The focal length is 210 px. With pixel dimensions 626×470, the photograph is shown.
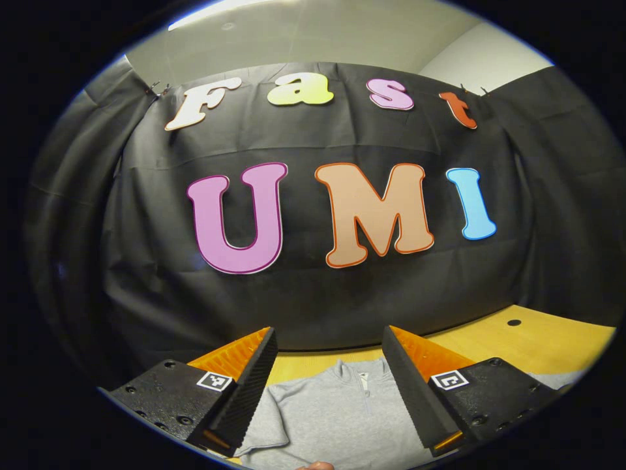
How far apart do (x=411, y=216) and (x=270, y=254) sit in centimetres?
40.6

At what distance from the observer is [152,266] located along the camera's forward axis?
0.52m

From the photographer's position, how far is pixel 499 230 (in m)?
0.52

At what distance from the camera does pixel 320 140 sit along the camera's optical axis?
1.872 feet

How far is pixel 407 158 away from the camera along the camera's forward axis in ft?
1.84

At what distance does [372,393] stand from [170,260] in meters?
0.68

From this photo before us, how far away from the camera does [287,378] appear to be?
0.42m

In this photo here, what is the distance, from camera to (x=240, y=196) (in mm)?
552

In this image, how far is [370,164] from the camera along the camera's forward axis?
0.56 m

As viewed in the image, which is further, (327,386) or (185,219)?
(185,219)

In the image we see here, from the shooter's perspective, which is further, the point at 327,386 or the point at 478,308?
the point at 478,308

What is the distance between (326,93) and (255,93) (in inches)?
10.93

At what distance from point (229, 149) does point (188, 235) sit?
12.77 inches

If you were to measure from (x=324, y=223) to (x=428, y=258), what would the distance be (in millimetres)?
319

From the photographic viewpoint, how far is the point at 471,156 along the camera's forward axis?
54.4cm

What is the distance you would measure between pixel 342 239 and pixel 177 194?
0.53 meters

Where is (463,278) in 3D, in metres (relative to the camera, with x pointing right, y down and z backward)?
(0.456, 0.151, -0.505)

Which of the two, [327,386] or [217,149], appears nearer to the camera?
[327,386]

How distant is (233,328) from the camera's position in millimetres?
547

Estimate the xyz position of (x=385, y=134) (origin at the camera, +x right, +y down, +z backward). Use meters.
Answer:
(0.226, -0.368, -0.571)

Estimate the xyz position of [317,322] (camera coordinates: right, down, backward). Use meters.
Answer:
(0.008, 0.279, -0.539)
